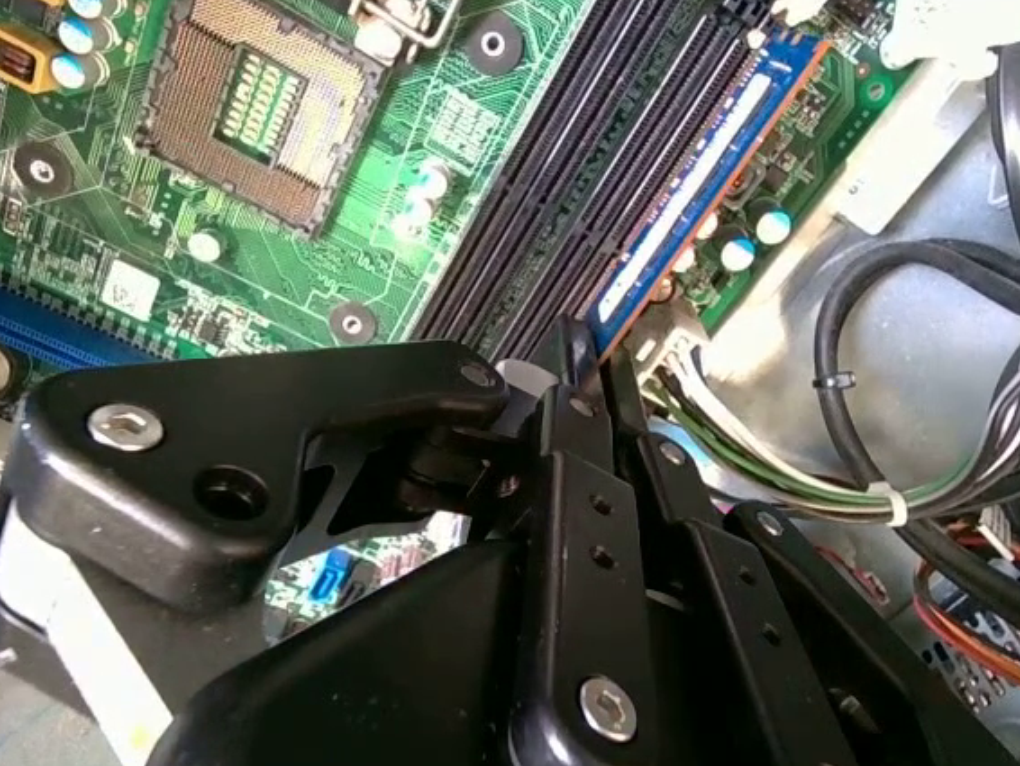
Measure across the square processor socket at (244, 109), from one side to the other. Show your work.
Physical size ≈ 4.1 cm
Edge pixels: (207, 179), (294, 17)
Apparent size = sqrt((294 - 207)^2 + (179 - 17)^2) = 184 px
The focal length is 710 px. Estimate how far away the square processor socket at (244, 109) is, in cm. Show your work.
Distance = focal length * physical size / apparent size = 710 * 4.1 / 184 = 15.8 cm
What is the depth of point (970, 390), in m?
0.20
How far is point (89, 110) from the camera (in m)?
0.15
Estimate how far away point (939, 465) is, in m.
0.22
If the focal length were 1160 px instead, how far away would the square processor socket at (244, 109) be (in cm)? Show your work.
Distance = focal length * physical size / apparent size = 1160 * 4.1 / 184 = 25.8 cm
